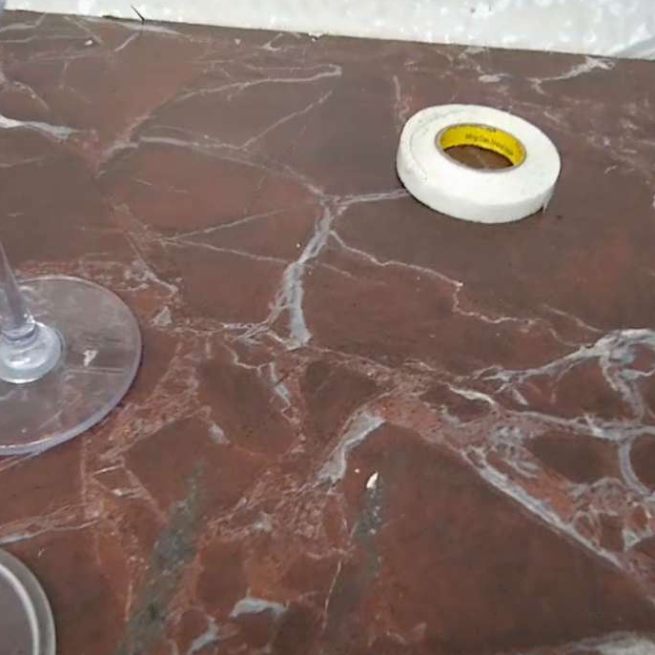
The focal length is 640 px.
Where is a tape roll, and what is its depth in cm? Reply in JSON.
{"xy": [477, 195], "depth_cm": 27.4}
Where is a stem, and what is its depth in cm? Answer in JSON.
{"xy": [26, 350], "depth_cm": 21.2}
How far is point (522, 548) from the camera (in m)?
0.19
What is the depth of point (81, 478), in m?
0.19
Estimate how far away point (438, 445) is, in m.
0.21
